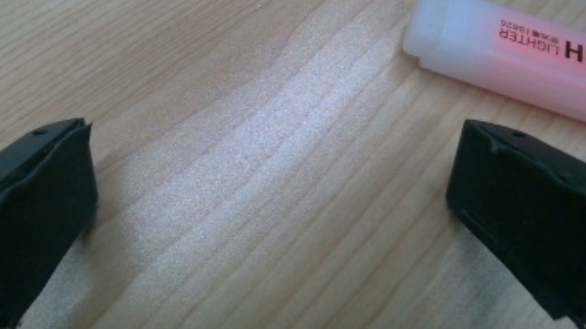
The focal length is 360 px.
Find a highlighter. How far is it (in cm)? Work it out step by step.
Pixel: (510, 55)
Edge pixels: (498, 92), (523, 13)
Size in the image = sqrt((523 - 498)^2 + (92 - 13)^2) = 83 px
True size: about 2.4 cm
Depth = focal length * true size / size in the image = 360 * 2.4 / 83 = 10.4 cm
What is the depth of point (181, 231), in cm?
9.2
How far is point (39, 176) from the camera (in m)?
0.064
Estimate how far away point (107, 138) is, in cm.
10.2
